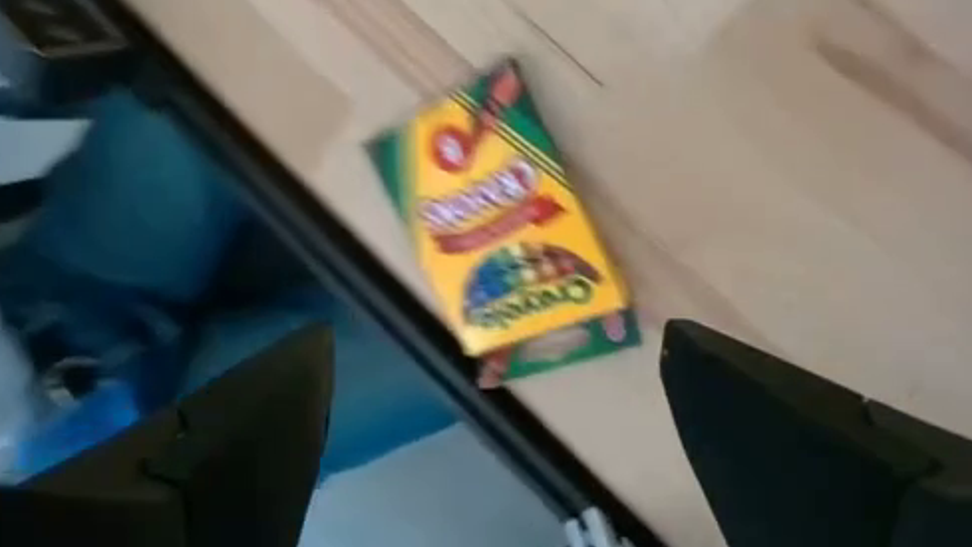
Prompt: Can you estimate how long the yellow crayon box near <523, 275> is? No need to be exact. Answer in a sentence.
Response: It measures roughly 10 cm.

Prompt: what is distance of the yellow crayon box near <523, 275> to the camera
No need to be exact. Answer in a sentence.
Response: It's 25 cm away.

